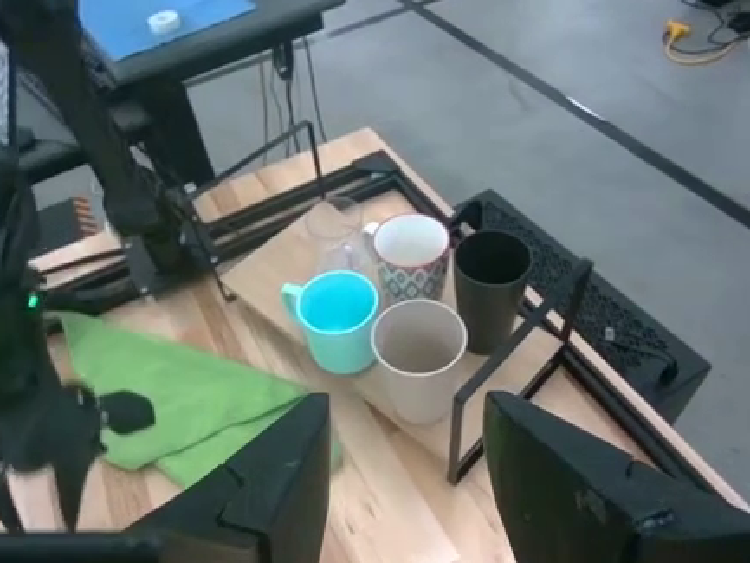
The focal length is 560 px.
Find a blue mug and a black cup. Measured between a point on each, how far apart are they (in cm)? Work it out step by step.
Blue mug: at (329, 304), depth ~ 62.5 cm
Black cup: at (492, 252), depth ~ 58.7 cm
Difference across the image ~ 18.0 cm
Depth difference = 62.5 - 58.7 = 3.8 cm
Straight-line distance = sqrt(difference across the image**2 + depth difference**2) = sqrt(18.0**2 + 3.8**2) = 18.4 cm
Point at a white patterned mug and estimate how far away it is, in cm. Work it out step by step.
Position in the image: (407, 236)
Edges: (378, 261), (447, 253)
Span in pixels = sqrt((447 - 378)**2 + (261 - 253)**2) = 69 px
Real span ~ 7.4 cm
Distance = focal length * real span / span in pixels = 560 * 7.4 / 69 = 60.1 cm
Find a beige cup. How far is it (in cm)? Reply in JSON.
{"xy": [418, 336], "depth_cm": 55.9}
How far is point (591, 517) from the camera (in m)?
0.07
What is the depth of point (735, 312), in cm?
168.1
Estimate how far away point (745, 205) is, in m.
1.96
